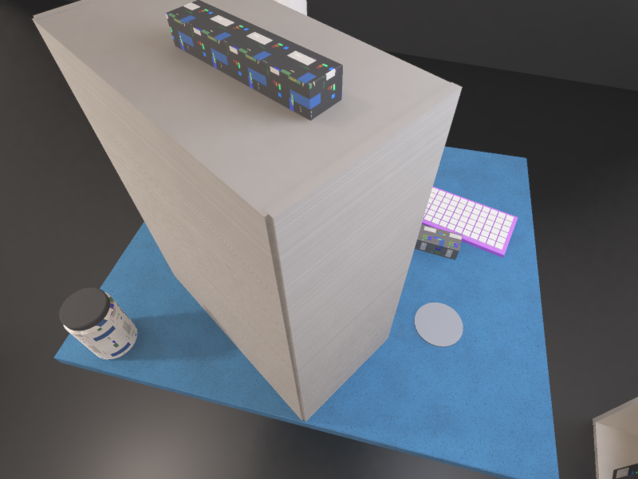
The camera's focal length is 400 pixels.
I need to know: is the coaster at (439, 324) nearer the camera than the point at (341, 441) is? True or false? True
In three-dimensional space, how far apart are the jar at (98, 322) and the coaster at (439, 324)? 640 millimetres
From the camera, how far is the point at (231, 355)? Approximately 790 millimetres.
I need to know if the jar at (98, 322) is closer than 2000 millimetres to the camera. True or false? True
